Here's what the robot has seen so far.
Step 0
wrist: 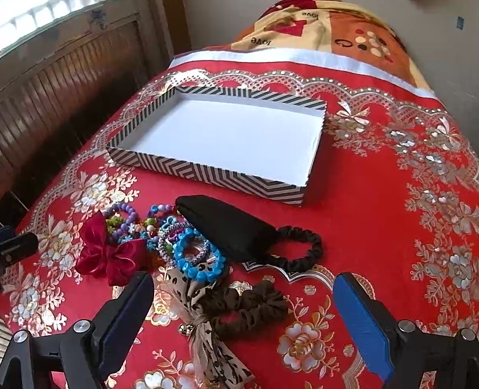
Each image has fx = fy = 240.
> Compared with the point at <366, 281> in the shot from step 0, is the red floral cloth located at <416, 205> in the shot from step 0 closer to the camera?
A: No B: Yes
A: No
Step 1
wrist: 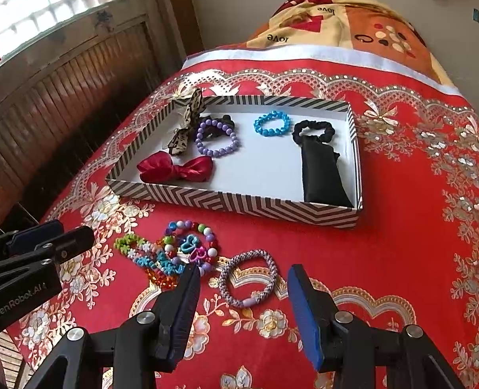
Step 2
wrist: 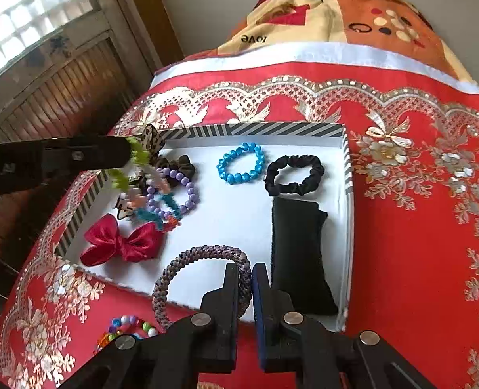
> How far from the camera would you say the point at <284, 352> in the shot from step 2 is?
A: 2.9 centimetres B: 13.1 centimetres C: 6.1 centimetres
C: 6.1 centimetres
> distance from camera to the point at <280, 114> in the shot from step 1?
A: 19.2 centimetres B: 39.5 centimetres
B: 39.5 centimetres
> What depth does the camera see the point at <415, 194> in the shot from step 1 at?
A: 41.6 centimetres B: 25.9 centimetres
B: 25.9 centimetres
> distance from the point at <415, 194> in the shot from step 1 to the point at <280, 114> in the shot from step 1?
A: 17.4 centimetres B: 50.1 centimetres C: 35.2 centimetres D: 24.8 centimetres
D: 24.8 centimetres
